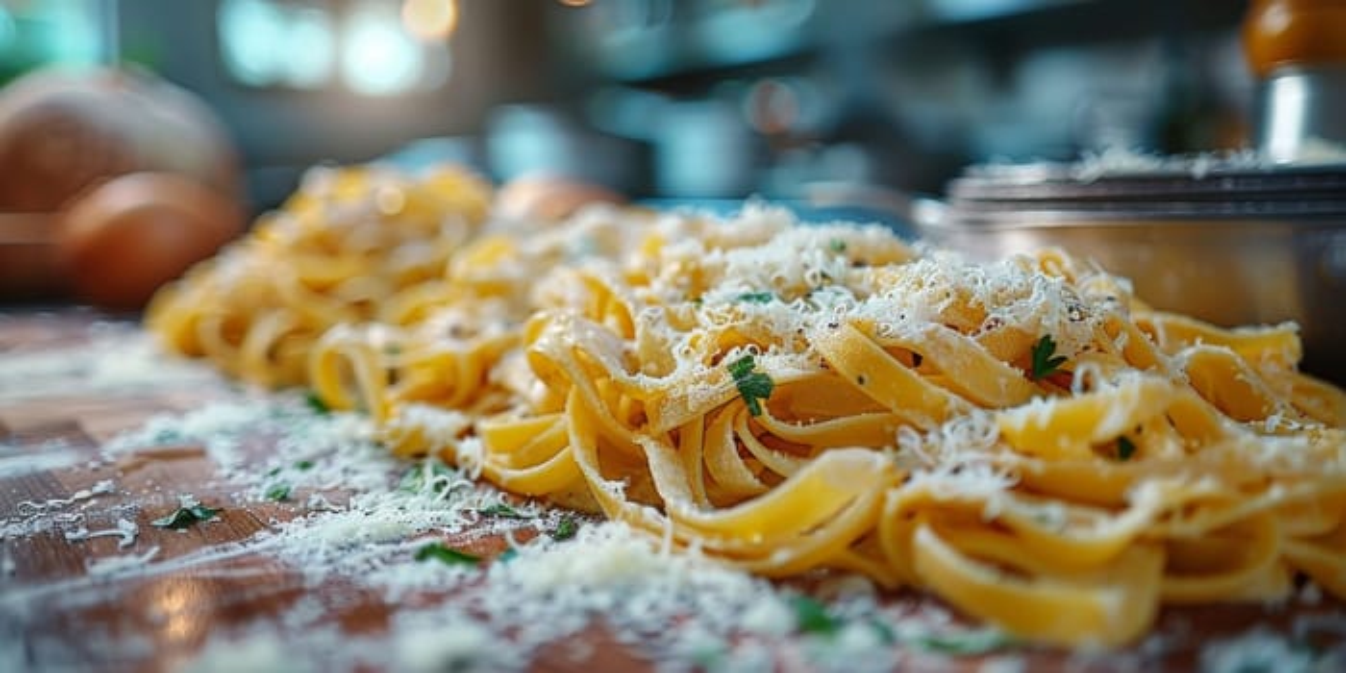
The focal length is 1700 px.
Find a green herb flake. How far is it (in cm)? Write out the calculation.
Pixel: (966, 643)
Edges: (912, 643), (1014, 641)
Apparent size = sqrt((1014 - 912)^2 + (643 - 641)^2) = 102 px
Physical size ≈ 1.5 cm
Distance from the camera = focal length * physical size / apparent size = 1700 * 1.5 / 102 = 25.0 cm
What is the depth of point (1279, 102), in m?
0.37
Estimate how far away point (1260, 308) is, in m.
0.33
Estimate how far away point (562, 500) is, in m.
0.30
